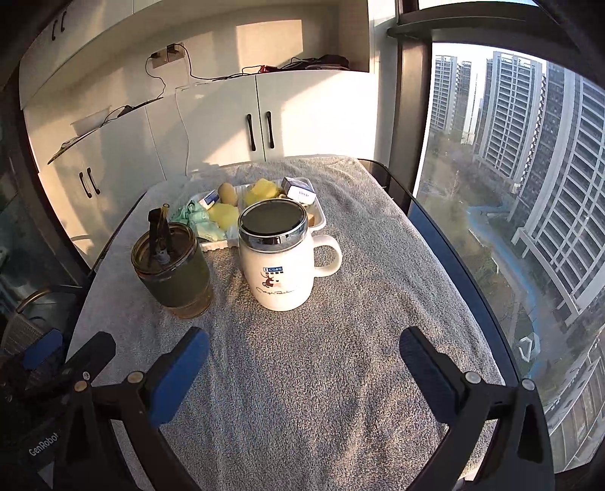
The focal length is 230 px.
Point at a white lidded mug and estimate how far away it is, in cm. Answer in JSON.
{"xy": [278, 261], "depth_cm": 23.5}
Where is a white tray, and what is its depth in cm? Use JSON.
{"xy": [320, 223], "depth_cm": 37.0}
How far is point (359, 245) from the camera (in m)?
0.38
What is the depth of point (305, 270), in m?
0.26
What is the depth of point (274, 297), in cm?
27.1
